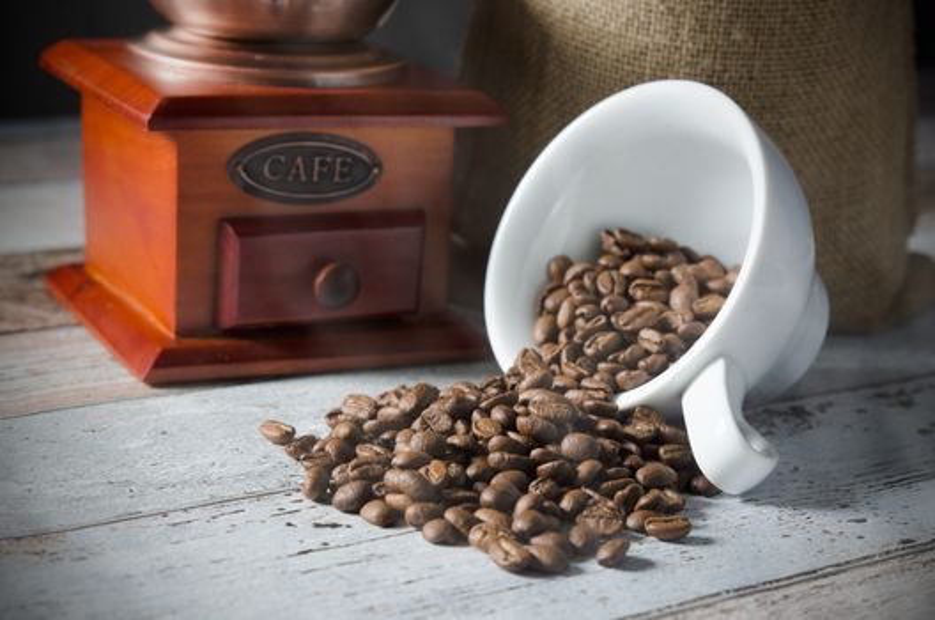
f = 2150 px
Not the pixel distance, the real one: how far is the white ceramic cup at (695,208) from the grinder wooden body at (262,218)?
(A) 8.5 cm
(B) 5.8 cm
(C) 3.9 cm
(D) 12.6 cm

D

From the cup rim at (753,240), how far is pixel (316,87)?
(A) 28.4 cm
(B) 14.1 cm

B

Estimate depth: the white ceramic cup at (695,208).
(A) 62.8 cm
(B) 31.5 cm
(C) 7.9 cm
(D) 15.8 cm

A

Between pixel (103,169) and pixel (222,286), what's the distance?
(A) 21.9 cm
(B) 7.0 cm
(C) 12.4 cm
(D) 38.7 cm

B

Depth estimate for the cup rim, please.
(A) 56.3 cm
(B) 101.7 cm

A

